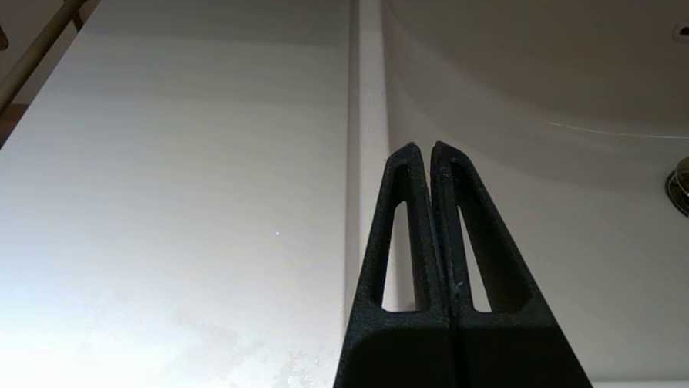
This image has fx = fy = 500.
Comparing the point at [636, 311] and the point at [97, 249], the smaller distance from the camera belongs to the point at [97, 249].
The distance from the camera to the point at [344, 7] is 0.471 meters.
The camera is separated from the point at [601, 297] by 0.349 meters.
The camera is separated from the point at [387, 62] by 0.333 meters.
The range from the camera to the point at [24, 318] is 0.271 meters.
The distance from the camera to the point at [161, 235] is 0.304 meters.
